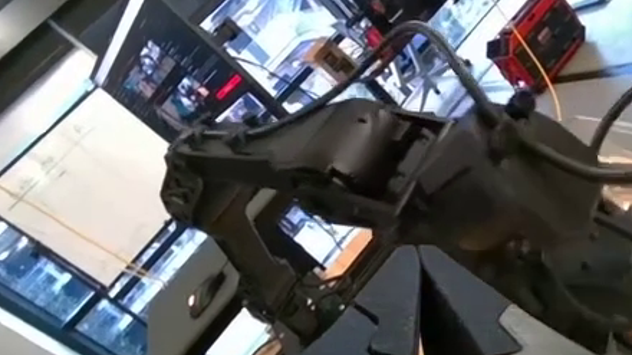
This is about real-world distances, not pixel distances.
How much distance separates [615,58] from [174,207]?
2.624m

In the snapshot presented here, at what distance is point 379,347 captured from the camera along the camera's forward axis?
6.0 cm

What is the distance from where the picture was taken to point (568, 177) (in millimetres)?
206

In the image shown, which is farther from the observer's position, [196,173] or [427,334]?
[196,173]

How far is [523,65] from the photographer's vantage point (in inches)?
102.11

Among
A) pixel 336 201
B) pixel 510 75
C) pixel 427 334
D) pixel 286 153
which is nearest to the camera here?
pixel 427 334

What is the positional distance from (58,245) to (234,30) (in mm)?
1853

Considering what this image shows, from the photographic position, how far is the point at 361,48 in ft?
9.116

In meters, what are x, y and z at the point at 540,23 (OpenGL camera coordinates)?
(1.301, 0.893, -2.558)

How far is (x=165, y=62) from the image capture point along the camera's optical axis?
3.921 feet

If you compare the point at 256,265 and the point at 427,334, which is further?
the point at 256,265

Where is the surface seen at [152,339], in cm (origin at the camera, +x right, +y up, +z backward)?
(-41.6, -42.1, -125.6)

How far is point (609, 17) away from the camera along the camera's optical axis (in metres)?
2.633

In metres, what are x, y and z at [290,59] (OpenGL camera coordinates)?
(-0.169, 0.848, -3.419)

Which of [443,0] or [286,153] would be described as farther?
[443,0]

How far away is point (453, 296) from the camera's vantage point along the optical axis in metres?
0.075

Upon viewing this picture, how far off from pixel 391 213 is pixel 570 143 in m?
0.097

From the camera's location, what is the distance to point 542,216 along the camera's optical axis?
197mm

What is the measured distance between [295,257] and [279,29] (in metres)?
2.858

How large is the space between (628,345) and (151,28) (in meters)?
1.117

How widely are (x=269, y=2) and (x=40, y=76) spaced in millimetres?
1582

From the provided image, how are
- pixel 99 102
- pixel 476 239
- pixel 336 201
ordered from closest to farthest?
pixel 476 239 < pixel 336 201 < pixel 99 102

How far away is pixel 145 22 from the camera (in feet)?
3.651
